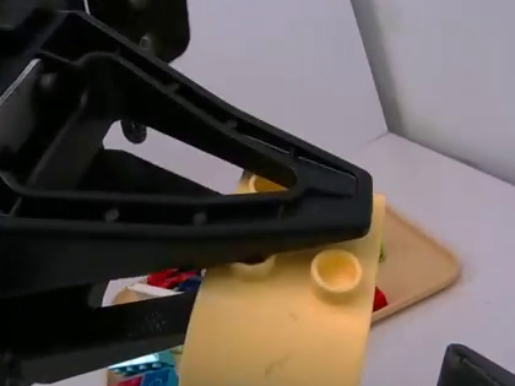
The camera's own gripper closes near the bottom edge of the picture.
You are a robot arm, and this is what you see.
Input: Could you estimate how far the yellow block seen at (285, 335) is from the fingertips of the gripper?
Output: ~1.7 centimetres
